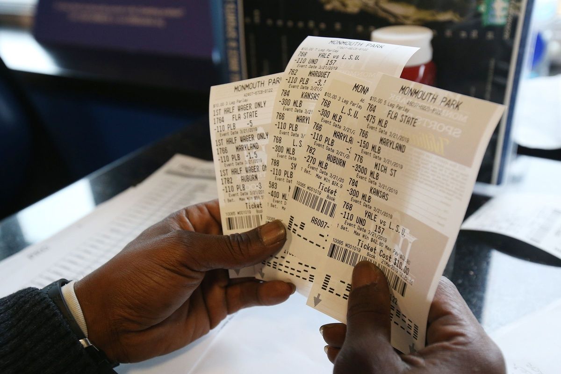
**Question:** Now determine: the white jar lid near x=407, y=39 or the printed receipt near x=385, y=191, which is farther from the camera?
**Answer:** For the white jar lid near x=407, y=39 versus the printed receipt near x=385, y=191, the deeper object is the white jar lid.

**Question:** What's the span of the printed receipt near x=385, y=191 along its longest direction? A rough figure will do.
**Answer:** Judging from the image, the printed receipt near x=385, y=191 is about 18 centimetres long.

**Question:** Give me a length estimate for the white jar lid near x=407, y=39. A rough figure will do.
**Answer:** In the real world, the longest dimension of the white jar lid near x=407, y=39 is about 6 centimetres.

